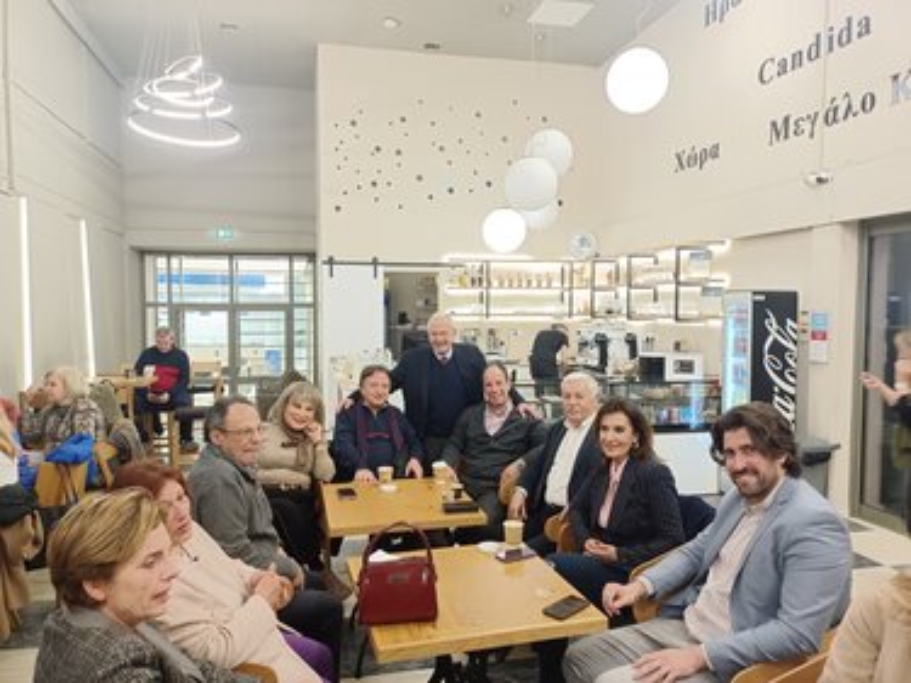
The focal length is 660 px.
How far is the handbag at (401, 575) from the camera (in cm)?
201.4
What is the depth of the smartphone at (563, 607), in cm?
207.8
